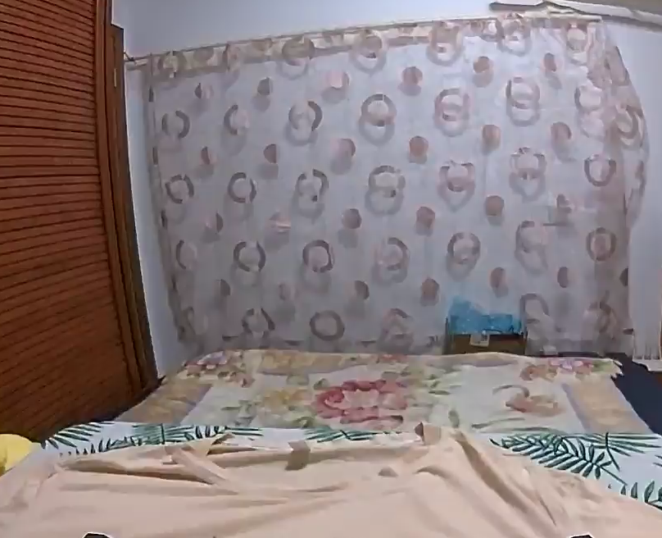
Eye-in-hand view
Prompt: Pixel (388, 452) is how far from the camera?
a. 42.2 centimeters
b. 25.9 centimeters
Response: a. 42.2 centimeters

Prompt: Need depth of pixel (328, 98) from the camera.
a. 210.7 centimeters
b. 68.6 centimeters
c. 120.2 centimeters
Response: a. 210.7 centimeters

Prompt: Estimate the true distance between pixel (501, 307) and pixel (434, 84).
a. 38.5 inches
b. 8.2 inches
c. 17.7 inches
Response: a. 38.5 inches

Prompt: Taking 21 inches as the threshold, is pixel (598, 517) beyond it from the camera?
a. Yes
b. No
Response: b. No

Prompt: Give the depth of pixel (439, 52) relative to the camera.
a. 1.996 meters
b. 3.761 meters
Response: a. 1.996 meters

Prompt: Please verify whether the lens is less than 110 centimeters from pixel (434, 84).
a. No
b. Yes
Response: a. No

